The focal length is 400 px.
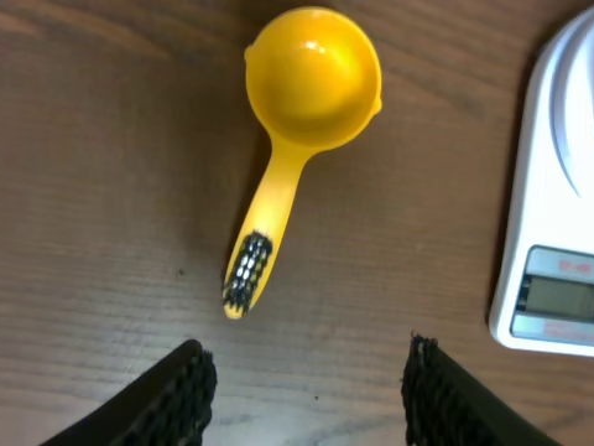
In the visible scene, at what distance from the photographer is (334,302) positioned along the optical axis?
0.223m

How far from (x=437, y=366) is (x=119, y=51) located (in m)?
0.206

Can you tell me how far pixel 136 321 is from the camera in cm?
20.5

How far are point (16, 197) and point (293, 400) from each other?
17.3cm

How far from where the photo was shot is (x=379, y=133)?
0.229 m

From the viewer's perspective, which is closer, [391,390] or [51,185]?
[51,185]

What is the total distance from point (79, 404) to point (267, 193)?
0.456 feet

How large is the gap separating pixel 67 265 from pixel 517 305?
241 mm

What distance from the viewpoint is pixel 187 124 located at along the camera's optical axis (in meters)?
0.210

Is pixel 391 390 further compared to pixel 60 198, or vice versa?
pixel 391 390

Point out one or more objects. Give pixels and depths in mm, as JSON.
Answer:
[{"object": "yellow scoop", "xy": [314, 76], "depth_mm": 210}]

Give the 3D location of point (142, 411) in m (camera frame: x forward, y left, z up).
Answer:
(0.065, 0.025, -0.030)

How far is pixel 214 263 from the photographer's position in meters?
0.212

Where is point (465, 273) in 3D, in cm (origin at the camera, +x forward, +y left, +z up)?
(23.8, -10.2, -3.0)

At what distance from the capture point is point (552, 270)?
226 millimetres

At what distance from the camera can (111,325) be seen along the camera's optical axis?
20.3cm

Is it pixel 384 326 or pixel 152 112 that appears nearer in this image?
pixel 152 112

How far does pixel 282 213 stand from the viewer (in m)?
0.205
